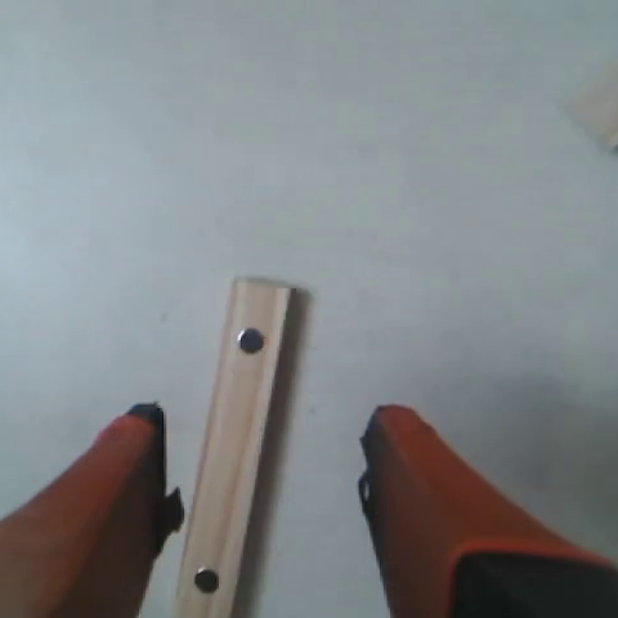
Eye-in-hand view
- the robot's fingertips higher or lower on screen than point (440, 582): higher
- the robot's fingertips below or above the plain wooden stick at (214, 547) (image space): above
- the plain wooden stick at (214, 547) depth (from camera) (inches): 7
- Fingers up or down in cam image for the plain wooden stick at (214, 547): down
